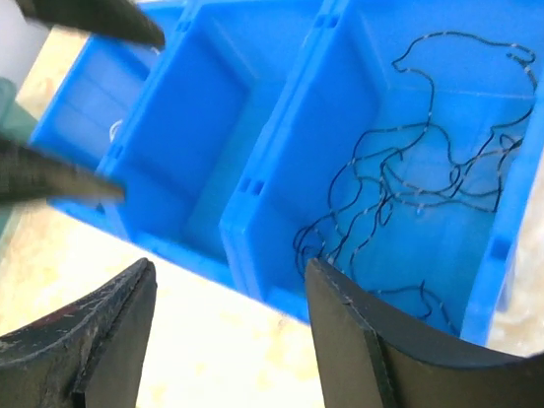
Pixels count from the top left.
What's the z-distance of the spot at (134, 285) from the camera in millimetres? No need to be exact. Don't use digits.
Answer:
one hundred fourteen millimetres
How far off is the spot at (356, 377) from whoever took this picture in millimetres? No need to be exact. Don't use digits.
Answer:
eighty-eight millimetres
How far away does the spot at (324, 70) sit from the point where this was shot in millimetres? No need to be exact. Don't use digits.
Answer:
three hundred three millimetres
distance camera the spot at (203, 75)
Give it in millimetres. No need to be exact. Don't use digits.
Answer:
four hundred fifteen millimetres
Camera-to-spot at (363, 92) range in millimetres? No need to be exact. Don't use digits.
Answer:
three hundred fifty-six millimetres
